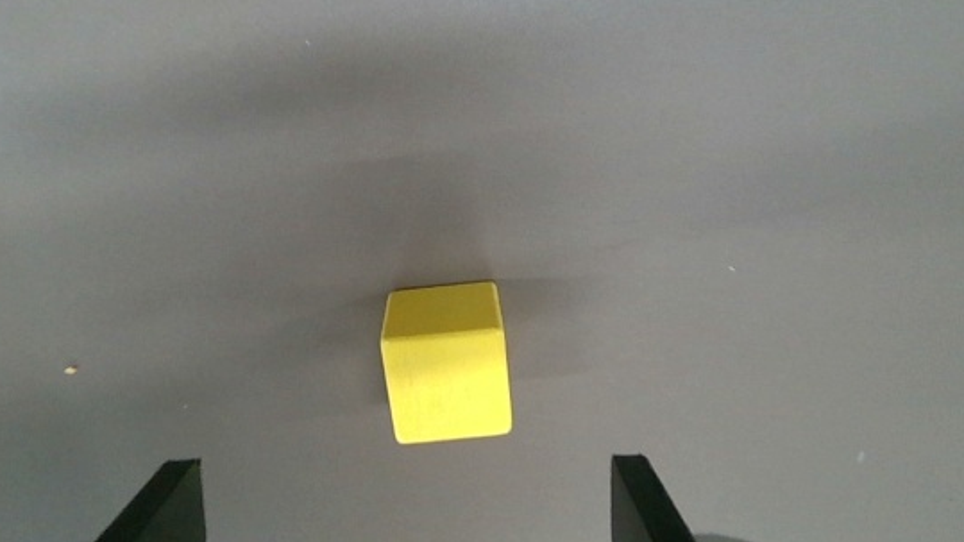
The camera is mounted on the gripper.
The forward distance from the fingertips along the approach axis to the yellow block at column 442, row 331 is 116 mm.
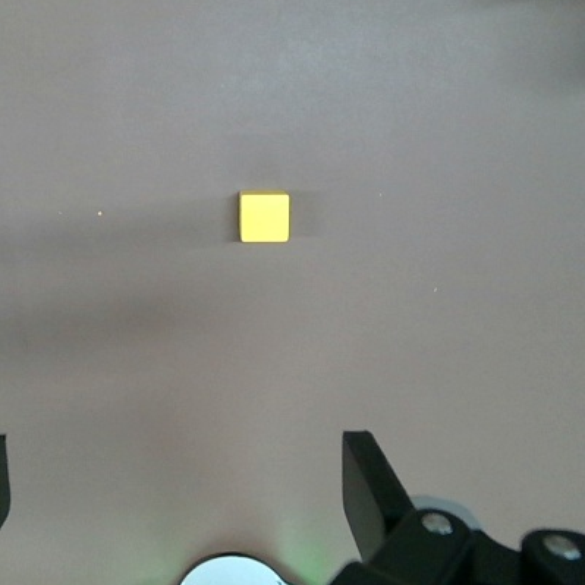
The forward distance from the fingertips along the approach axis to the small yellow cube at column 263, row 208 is 432 mm.
